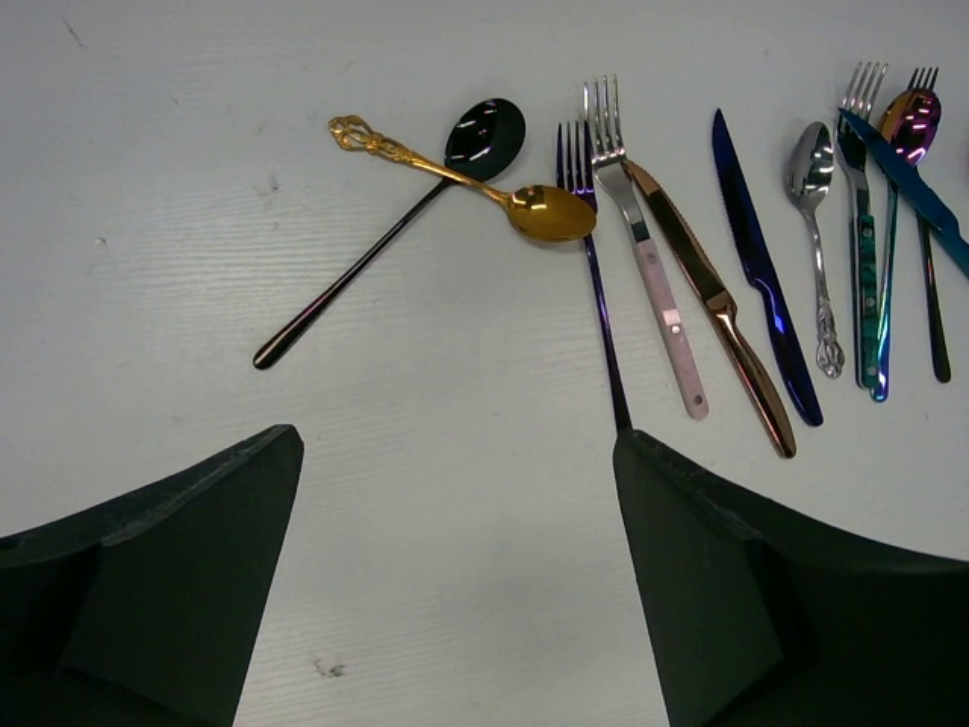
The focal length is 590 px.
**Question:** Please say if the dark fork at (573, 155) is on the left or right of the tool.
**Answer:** right

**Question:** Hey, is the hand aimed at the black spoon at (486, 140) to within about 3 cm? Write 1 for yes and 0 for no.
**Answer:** 0

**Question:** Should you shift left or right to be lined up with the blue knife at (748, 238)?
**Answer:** right

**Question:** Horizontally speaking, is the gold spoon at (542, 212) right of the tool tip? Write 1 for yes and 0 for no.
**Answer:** 1

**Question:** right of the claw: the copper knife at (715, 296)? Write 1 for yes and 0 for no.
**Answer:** 1

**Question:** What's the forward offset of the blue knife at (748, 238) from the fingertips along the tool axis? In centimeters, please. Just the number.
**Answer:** 22.6

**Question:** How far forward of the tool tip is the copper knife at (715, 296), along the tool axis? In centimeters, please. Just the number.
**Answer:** 19.2

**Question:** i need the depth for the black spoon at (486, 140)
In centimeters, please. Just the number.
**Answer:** 33.6

